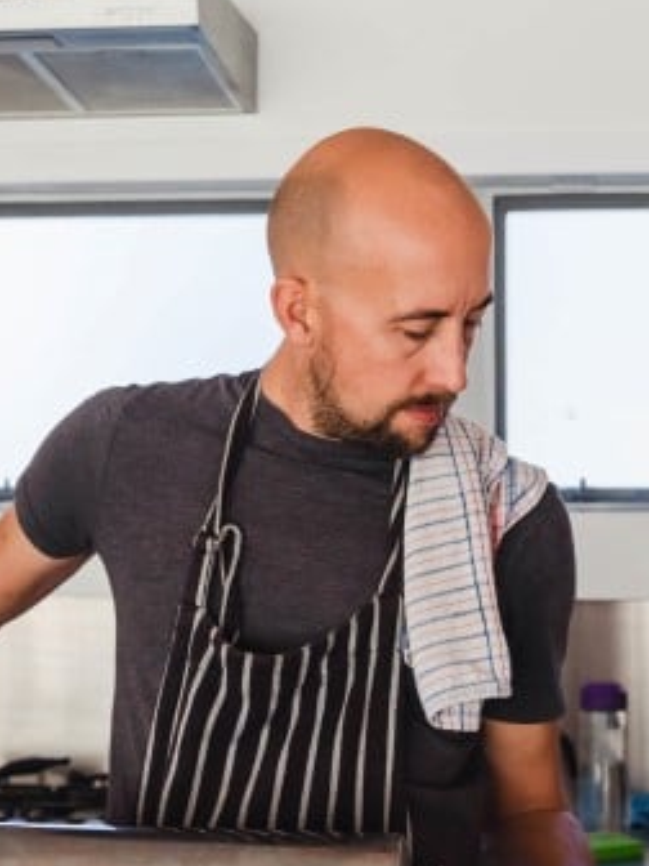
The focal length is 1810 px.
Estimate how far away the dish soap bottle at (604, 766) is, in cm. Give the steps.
Edges: (602, 680), (602, 833)
Actual span ≈ 27.4 cm
Apparent span = 833 − 680 = 153 px
Depth = focal length × actual span / apparent span = 1810 × 27.4 / 153 = 324.1 cm
